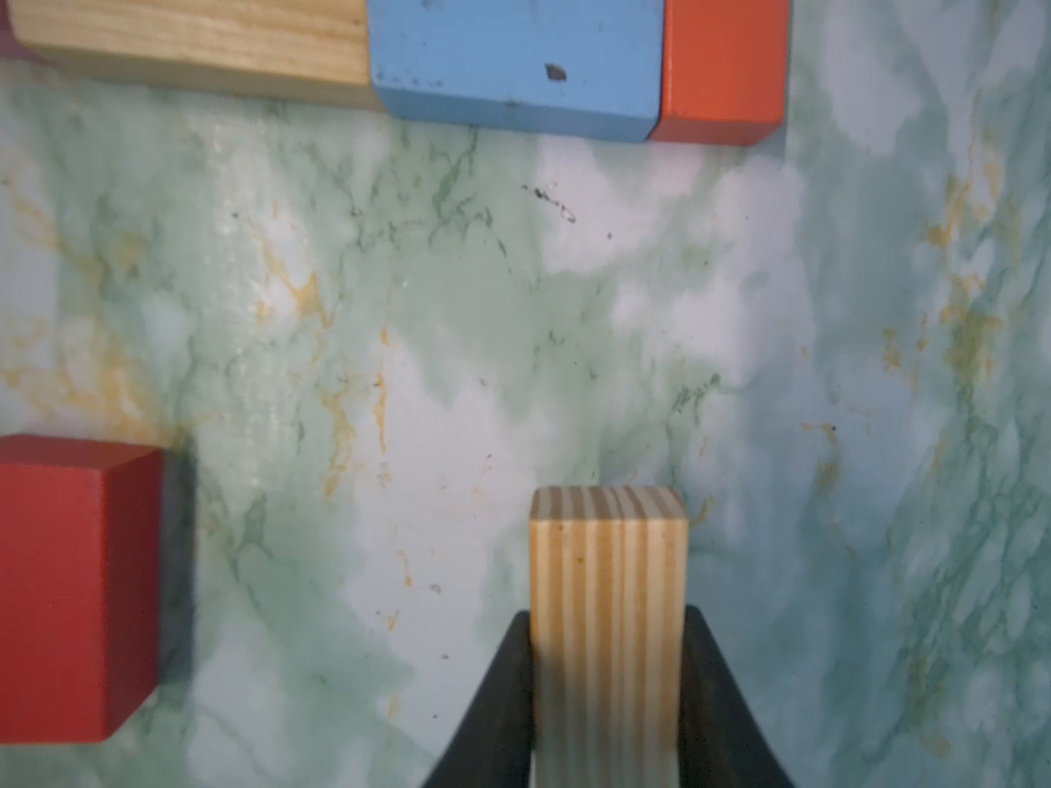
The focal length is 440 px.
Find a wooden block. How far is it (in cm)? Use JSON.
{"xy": [607, 534], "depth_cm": 8.0}
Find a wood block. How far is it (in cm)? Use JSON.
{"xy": [726, 39], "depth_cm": 9.8}
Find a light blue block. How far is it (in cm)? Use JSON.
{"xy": [467, 61], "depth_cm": 9.0}
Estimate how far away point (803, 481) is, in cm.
13.7
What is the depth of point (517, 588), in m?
0.13
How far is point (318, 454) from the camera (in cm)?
11.1
